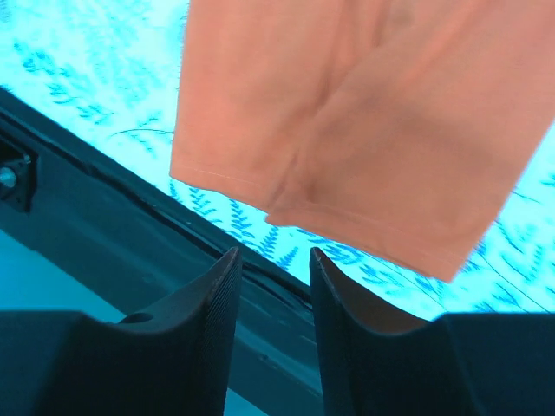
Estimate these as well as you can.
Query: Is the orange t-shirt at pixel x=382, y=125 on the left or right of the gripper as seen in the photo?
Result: right
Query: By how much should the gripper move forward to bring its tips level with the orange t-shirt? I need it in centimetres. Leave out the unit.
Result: 7.9
